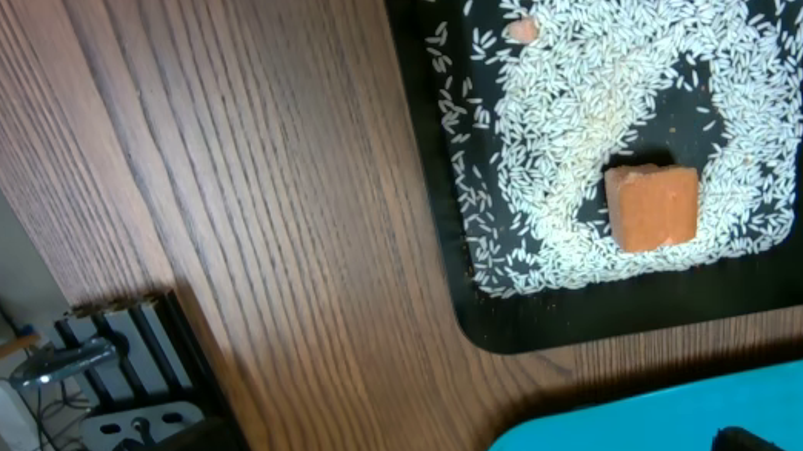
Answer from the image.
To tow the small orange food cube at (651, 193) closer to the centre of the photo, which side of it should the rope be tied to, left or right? left
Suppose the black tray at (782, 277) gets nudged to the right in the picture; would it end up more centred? no
